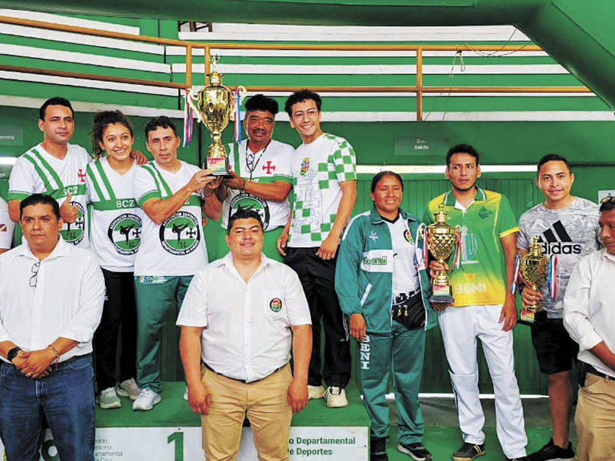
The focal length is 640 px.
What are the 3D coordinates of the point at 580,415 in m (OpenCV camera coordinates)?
(1.58, 1.07, 3.86)

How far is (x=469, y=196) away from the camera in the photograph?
4.44 meters

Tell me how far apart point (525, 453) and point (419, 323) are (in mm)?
1092

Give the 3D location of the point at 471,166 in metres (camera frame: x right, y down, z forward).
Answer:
(1.09, -0.43, 4.39)

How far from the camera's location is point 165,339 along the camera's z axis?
6.00 meters

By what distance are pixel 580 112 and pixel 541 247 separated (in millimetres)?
3086

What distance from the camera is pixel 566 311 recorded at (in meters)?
3.84

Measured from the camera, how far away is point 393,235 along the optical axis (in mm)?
4272

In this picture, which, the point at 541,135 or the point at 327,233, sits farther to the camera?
the point at 541,135

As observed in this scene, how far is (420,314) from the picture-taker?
426 cm

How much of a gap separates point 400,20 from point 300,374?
89.7 inches

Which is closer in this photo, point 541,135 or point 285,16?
point 285,16

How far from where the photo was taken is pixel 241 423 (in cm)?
355

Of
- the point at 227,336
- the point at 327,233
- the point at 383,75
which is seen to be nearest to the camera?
the point at 227,336

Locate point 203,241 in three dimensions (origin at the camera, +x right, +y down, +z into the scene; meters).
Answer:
(-0.70, 0.08, 4.22)

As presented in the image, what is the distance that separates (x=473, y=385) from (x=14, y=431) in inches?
112

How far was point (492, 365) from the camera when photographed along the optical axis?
434cm

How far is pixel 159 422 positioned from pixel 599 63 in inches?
139

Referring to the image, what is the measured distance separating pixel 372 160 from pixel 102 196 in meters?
3.00

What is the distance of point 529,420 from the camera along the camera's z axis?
5.88 m

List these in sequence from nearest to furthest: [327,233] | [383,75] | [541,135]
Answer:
[327,233]
[541,135]
[383,75]

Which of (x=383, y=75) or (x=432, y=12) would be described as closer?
(x=432, y=12)

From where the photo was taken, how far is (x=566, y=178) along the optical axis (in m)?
4.47
